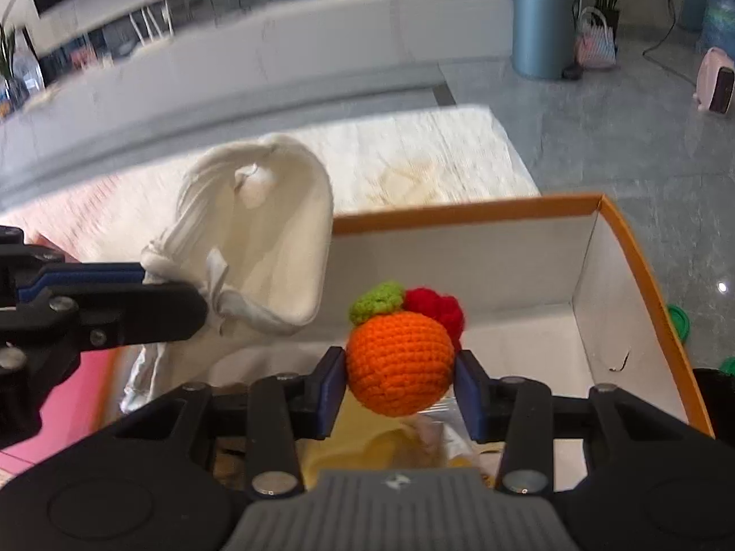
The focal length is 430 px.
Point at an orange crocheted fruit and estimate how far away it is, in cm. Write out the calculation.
Position in the image: (403, 353)
Opposite edges: (347, 364), (453, 364)
Apparent size = 453 − 347 = 106 px
Real size ≈ 3.1 cm
Depth = focal length × real size ÷ apparent size = 430 × 3.1 ÷ 106 = 12.6 cm
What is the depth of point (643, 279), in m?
0.207
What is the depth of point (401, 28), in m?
1.452
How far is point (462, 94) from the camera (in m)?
1.384
